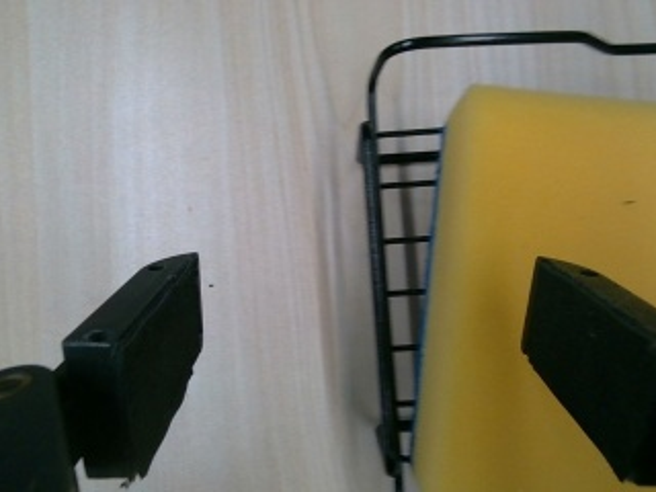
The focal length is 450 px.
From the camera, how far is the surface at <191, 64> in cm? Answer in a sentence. The camera is 18.5 cm from the surface at <191, 64>.
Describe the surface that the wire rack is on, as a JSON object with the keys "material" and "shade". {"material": "wood", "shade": "pale"}
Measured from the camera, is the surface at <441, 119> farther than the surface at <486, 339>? Yes
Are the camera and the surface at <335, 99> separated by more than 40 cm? No
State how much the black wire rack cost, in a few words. Can't tell from the photo.
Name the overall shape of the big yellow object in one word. Rectangular
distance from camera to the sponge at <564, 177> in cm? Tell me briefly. Around 11.5 cm.
